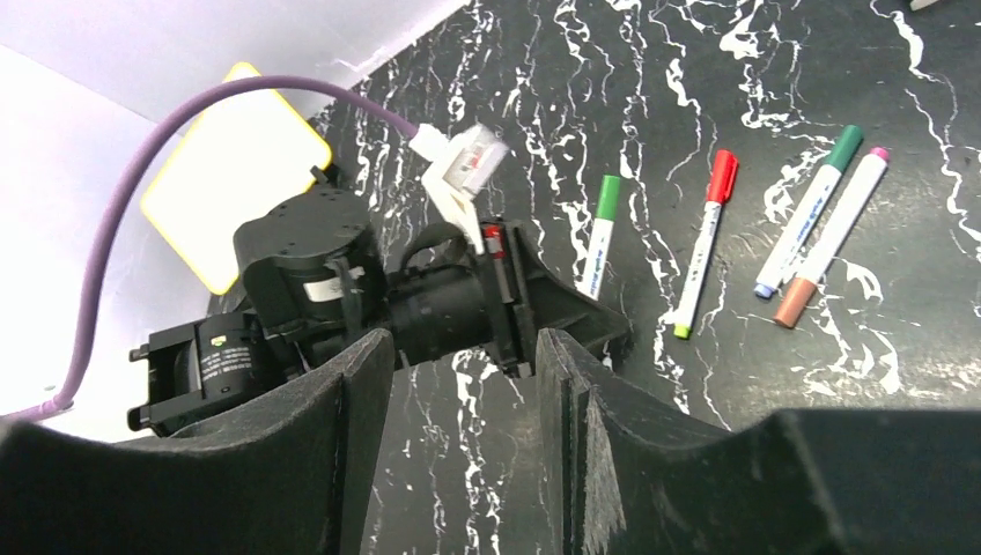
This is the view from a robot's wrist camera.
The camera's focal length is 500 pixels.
The green cap seen at (849, 139), left of the hand or right of it? Answer in a sentence.

To bring the tool in line with the green cap seen at (849, 139), nudge it right.

Find the depth of the green cap seen at (849, 139). Answer in a sentence.

Looking through the camera, the green cap seen at (849, 139) is about 0.316 meters away.

